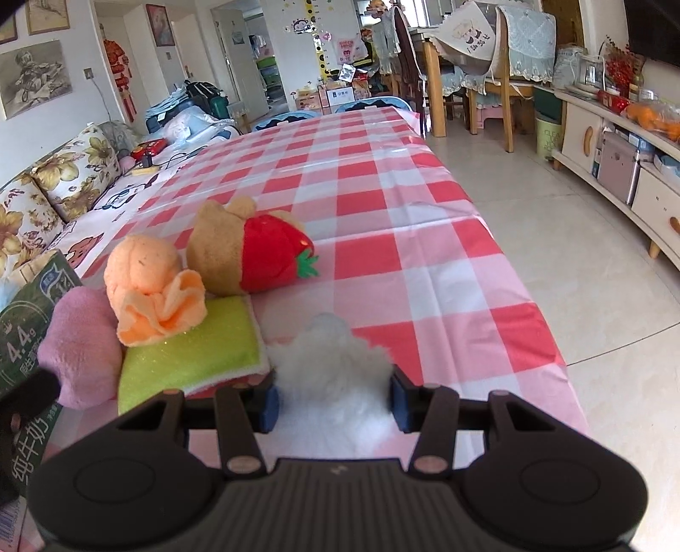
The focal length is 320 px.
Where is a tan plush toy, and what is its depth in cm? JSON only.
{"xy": [239, 250], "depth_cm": 22.1}
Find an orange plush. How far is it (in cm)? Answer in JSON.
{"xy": [157, 299], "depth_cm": 17.7}
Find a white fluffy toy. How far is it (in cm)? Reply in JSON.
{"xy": [331, 380], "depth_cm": 11.6}
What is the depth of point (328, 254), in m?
0.284
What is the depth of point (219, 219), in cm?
22.6
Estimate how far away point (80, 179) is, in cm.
98.4
